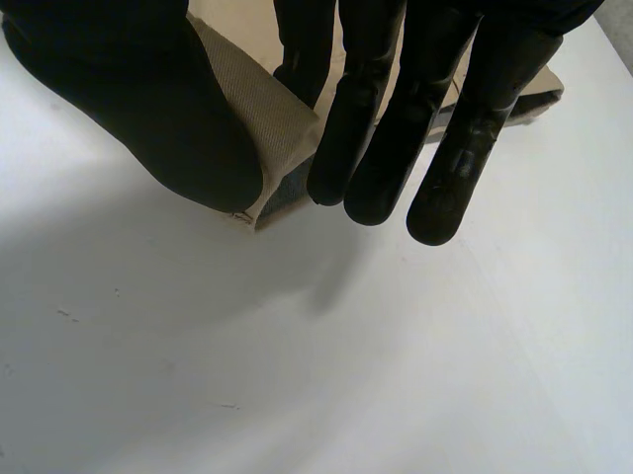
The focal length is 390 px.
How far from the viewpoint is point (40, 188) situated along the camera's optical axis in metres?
0.14

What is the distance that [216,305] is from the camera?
0.515 feet

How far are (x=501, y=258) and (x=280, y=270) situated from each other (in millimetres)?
150

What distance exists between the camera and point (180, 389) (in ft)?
0.47

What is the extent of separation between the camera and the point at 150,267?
5.93 inches

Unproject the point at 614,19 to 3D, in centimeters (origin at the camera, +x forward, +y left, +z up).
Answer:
(56.4, -43.9, 31.3)

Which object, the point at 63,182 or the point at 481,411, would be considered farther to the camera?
the point at 481,411

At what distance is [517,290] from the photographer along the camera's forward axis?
24.0 centimetres

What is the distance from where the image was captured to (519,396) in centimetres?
21.7

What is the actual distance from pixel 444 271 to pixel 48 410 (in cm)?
18.7

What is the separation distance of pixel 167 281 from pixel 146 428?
5.2 cm

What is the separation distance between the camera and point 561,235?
28.4 centimetres

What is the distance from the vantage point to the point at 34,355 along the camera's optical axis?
0.13 m

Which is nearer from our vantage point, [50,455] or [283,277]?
[50,455]

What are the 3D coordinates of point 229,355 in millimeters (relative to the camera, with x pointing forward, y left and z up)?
(154, 33, -48)

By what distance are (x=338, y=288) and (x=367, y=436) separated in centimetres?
6.6
